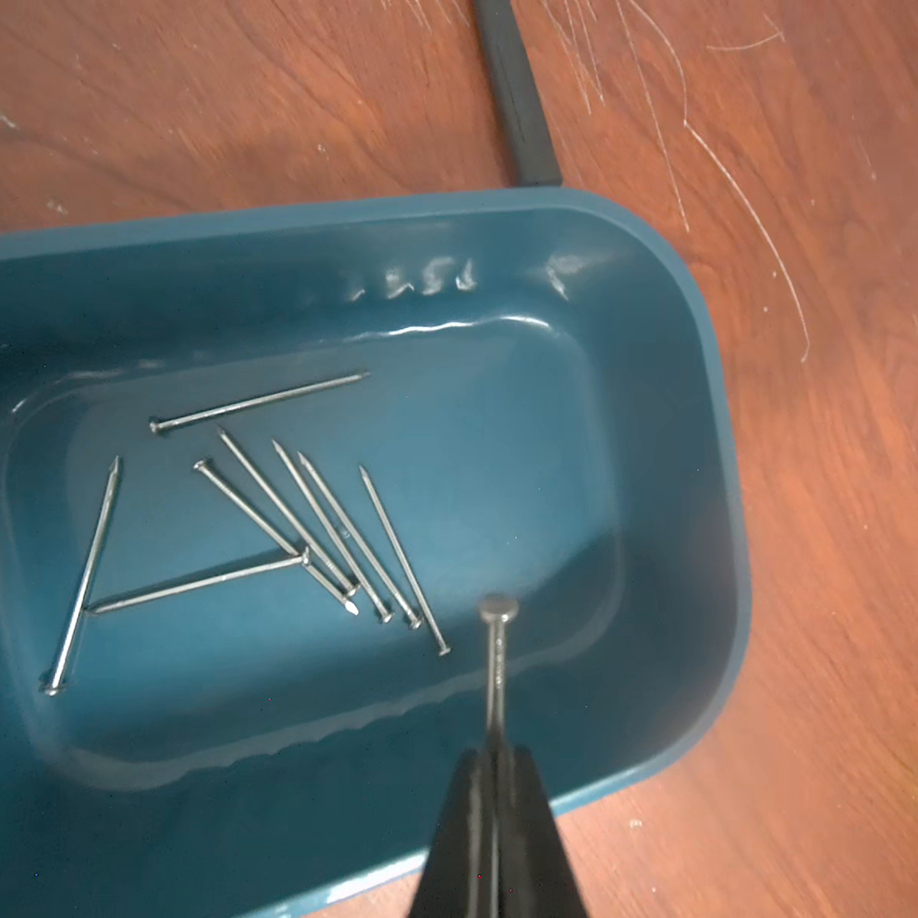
### Does the nail located at <159, 425> appear on the right-hand side relative to the gripper?
no

### would 17 centimetres of forward travel leave the gripper short of the nail located at <159, 425>
no

### How far above or below the gripper's pointing line does the nail located at <159, 425> sit in the in-hand camera? Answer in centimetres.
2.6 up

